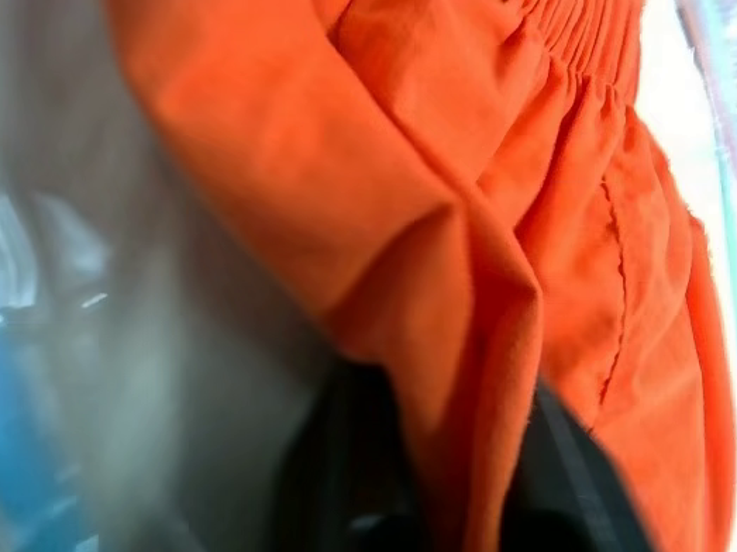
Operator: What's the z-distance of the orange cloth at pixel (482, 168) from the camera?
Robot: From the viewpoint of this photo, the orange cloth at pixel (482, 168) is 9.3 centimeters away.
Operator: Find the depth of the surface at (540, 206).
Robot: Looking through the camera, the surface at (540, 206) is about 10.9 centimeters away.
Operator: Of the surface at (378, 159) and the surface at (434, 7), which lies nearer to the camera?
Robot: Comparing the surface at (378, 159) with the surface at (434, 7), the nearer to the camera is the surface at (378, 159).
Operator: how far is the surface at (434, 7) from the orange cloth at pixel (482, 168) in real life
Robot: The orange cloth at pixel (482, 168) and the surface at (434, 7) are 2.6 centimeters apart.
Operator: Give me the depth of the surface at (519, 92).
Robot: In this image, the depth of the surface at (519, 92) is roughly 10.6 centimeters.
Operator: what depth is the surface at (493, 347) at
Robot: In camera coordinates, the surface at (493, 347) has a depth of 6.2 centimeters.
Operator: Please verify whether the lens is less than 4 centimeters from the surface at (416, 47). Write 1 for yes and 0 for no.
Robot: 0
